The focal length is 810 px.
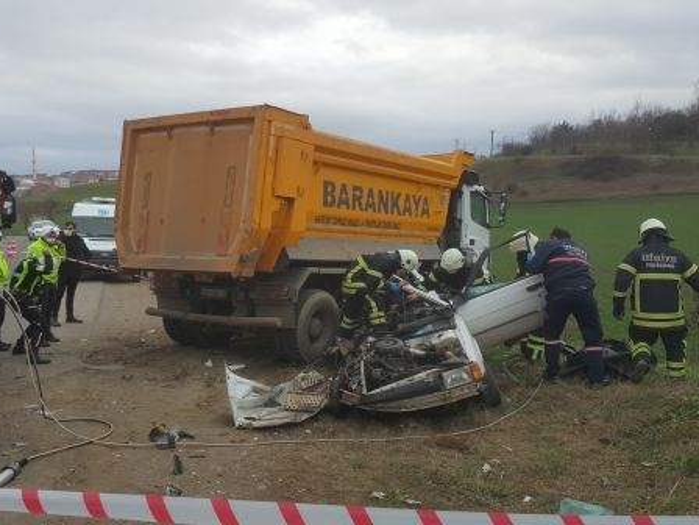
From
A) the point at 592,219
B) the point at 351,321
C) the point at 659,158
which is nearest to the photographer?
the point at 351,321

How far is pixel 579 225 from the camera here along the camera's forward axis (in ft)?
160

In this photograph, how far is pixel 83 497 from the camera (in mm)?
3168

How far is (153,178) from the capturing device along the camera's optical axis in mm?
9290

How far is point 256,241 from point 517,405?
310 centimetres

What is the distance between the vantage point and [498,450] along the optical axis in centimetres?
591

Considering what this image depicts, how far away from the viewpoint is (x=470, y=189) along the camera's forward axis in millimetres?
12348

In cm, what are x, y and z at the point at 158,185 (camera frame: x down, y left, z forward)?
(-90, 222, 924)

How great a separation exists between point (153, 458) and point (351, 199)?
190 inches

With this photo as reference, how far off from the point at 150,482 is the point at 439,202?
7406mm

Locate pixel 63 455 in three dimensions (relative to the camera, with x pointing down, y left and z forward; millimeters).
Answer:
(1367, 2029, 5600)

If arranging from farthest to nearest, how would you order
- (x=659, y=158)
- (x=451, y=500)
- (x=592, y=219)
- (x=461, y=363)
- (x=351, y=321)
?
(x=659, y=158)
(x=592, y=219)
(x=351, y=321)
(x=461, y=363)
(x=451, y=500)

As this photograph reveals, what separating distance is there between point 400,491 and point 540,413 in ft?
7.59

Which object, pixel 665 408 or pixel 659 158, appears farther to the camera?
pixel 659 158

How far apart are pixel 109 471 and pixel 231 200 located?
3831 millimetres

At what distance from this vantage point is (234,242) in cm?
839

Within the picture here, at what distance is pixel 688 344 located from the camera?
11920 mm

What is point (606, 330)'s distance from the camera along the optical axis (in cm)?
1349

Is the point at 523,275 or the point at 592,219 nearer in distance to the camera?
the point at 523,275

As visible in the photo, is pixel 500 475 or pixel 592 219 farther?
pixel 592 219

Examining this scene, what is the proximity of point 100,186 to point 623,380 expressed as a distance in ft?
242

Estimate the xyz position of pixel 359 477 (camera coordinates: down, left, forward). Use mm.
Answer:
(1392, -64, 5241)

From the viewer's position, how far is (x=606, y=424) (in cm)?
651
